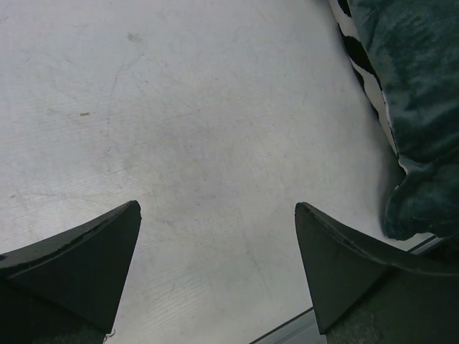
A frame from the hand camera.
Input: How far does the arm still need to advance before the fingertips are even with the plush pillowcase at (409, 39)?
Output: The plush pillowcase at (409, 39) is 12.9 inches ahead.
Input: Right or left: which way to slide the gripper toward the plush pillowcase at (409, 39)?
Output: Hmm, right.
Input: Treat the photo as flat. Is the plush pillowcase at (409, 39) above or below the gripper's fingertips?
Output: The plush pillowcase at (409, 39) appears above the gripper's fingertips in the photo.
